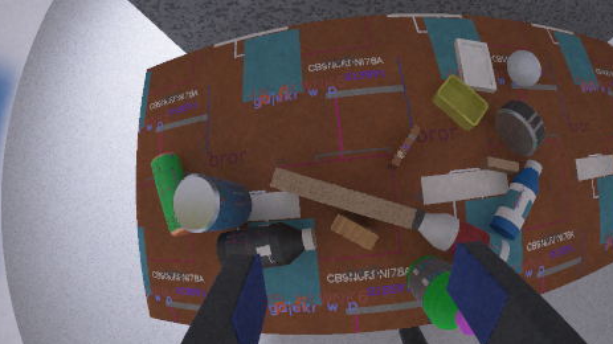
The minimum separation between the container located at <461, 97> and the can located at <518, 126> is 0.015 meters.
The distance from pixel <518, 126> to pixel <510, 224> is 0.140 meters.
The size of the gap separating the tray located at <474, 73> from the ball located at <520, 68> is 0.029 meters.
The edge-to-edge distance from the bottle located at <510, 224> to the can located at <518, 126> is 0.012 meters.
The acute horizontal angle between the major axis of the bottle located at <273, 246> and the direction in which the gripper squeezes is 10°.
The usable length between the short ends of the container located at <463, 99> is 0.071 meters.
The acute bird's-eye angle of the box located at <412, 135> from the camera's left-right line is 55°.
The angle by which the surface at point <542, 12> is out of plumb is 0°.
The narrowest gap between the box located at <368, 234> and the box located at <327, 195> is 0.007 meters.
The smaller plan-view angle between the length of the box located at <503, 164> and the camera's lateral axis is 9°.
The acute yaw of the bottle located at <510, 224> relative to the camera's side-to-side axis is 54°.
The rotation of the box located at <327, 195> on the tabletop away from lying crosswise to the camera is 18°.
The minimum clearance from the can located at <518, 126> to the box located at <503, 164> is 0.013 meters.
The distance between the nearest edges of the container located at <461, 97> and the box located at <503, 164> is 0.049 meters.
